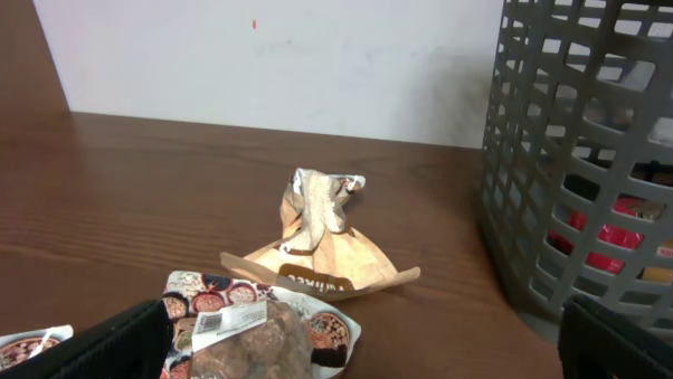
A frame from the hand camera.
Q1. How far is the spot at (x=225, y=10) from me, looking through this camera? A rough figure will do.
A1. ~537 mm

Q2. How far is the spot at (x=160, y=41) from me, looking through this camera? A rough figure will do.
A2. ~573 mm

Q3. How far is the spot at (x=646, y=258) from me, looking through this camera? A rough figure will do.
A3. ~209 mm

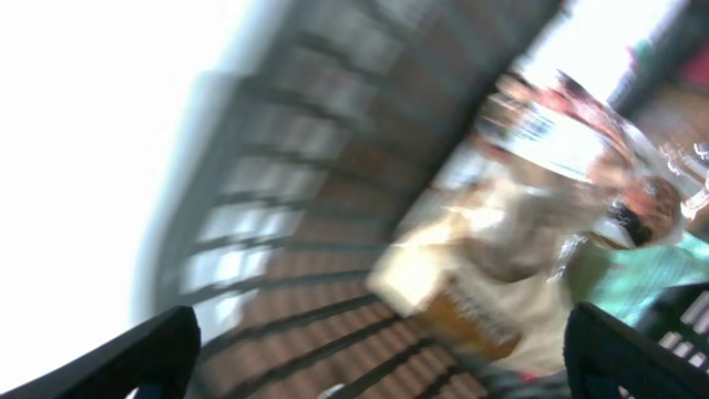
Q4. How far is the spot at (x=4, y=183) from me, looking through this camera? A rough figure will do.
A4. ~275 mm

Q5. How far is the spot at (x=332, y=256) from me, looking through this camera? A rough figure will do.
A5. ~347 mm

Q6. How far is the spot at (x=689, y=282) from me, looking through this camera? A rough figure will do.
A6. ~236 mm

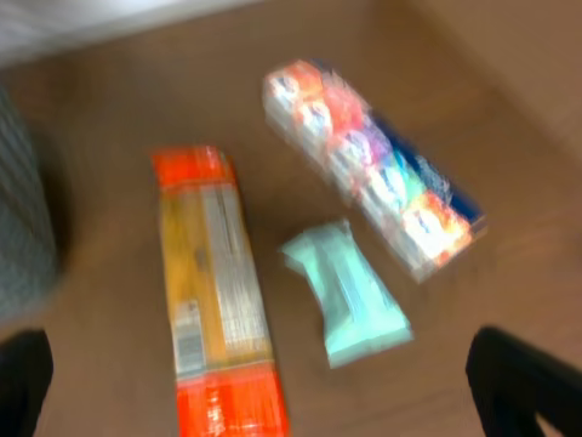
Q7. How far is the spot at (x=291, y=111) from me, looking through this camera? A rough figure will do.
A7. ~436 mm

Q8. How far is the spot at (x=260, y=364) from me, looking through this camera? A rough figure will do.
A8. ~331 mm

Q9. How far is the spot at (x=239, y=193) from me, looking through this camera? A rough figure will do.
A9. ~434 mm

